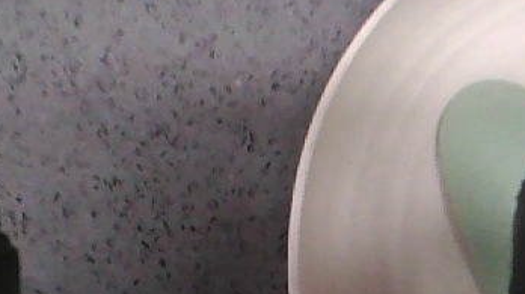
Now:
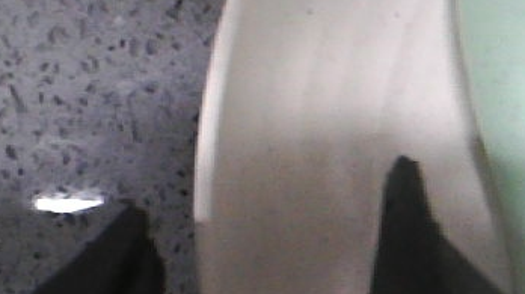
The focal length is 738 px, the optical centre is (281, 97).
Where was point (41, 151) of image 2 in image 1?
[182, 262]
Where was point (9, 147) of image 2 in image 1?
[162, 260]
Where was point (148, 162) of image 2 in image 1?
[250, 267]
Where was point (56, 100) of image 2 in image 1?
[192, 228]
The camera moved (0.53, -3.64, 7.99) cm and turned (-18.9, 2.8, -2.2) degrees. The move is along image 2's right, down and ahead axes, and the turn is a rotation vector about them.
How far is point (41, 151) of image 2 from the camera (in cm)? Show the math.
Same point in image 1: (182, 262)
Lens distortion: small
With the camera's turn undone = (182, 262) rotated by (18.9, -2.8, 2.2) degrees = (145, 11)
Parallax in y = 11 − 151 = -140 px
Pixels from centre = 11 − 97 = -86 px
Depth = (focal length × move down − pixels from centre × move ahead) ÷ parallax = (738 × (-3.64) − (-86) × 7.99) ÷ (-140) = (-2686.32 − (-687.14)) ÷ (-140) = -1999.18 ÷ (-140) = 14.3 cm
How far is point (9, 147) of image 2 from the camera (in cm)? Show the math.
Same point in image 1: (162, 260)
Lens distortion: small
With the camera's turn undone = (162, 260) rotated by (18.9, -2.8, 2.2) degrees = (125, 9)
Parallax in y = 9 − 147 = -138 px
Pixels from centre = 9 − 97 = -88 px
Depth = (focal length × move down − pixels from centre × move ahead) ÷ parallax = (738 × (-3.64) − (-88) × 7.99) ÷ (-138) = (-2686.32 − (-703.12)) ÷ (-138) = -1983.2 ÷ (-138) = 14.4 cm
